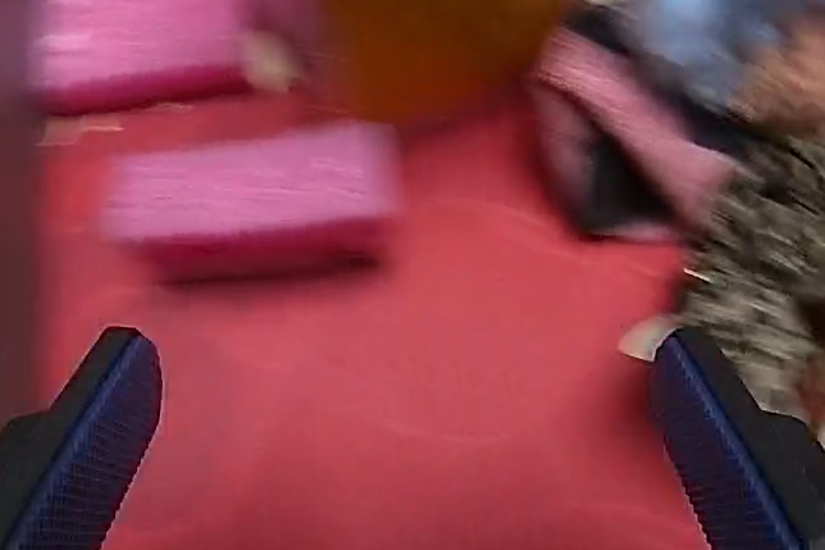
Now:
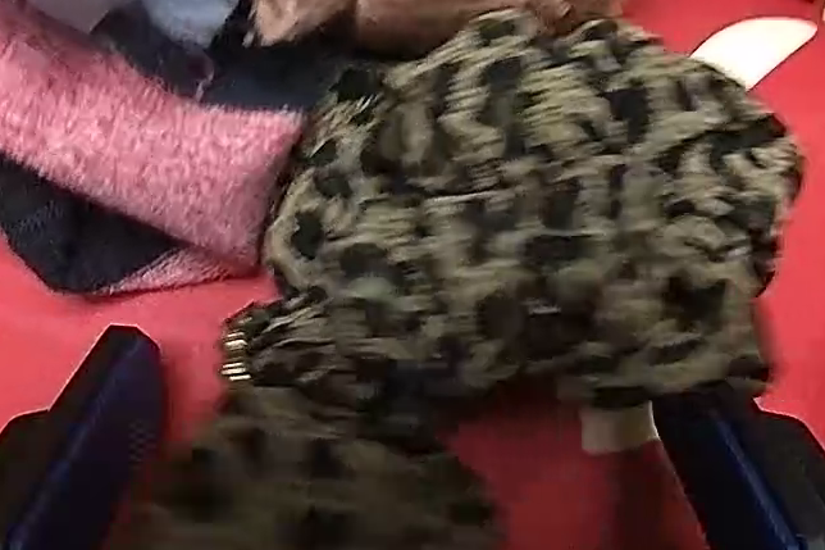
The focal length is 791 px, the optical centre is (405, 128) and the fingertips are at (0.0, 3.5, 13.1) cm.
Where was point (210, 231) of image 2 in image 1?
[694, 211]
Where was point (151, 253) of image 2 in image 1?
[647, 217]
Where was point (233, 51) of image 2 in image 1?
[727, 118]
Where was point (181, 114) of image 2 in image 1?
[702, 143]
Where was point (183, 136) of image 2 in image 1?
[691, 157]
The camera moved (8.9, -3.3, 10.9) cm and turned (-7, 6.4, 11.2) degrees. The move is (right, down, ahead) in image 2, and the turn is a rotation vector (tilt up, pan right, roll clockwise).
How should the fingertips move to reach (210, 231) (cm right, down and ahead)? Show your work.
In image 1: (694, 211)
Lens distortion: too large to triangulate
Depth by eye ~ 11.8 cm
Right of the camera = (x - centre x) * depth / focal length = (210 - 405) * 11.8 / 791 = -2.9 cm
Down from the camera = (y - centre y) * depth / focal length = (231 - 128) * 11.8 / 791 = 1.5 cm
Offset = (right, down, depth) - fingertips = (-2.9, 1.5, 11.8) - (0.0, 3.5, 13.1) = (-2.9, -2.0, -1.3) cm
Between the fingers? no
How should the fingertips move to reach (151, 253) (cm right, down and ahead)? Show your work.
In image 1: (647, 217)
Lens distortion: small
Corrected for the turn = (647, 217) rotated by (7, -6.4, -11.2) degrees = (556, 81)
Disparity in x = 556 - 151 = 405 px
Pixels from centre = 556 - 405 = 151 px
Depth = (focal length * move right - pixels from centre * move ahead) / disparity = (791 * 8.9 - 151 * 10.9) / 405 = (7039.9 - 1645.9) / 405 = 5394 / 405 = 13.3 cm
Right of the camera ~ -4.5 cm
Down from the camera ~ 2.2 cm
Offset = (right, down, depth) - fingertips = (-4.5, 2.2, 13.3) - (0.0, 3.5, 13.1) = (-4.5, -1.3, 0.2) cm
Between the fingers? maybe
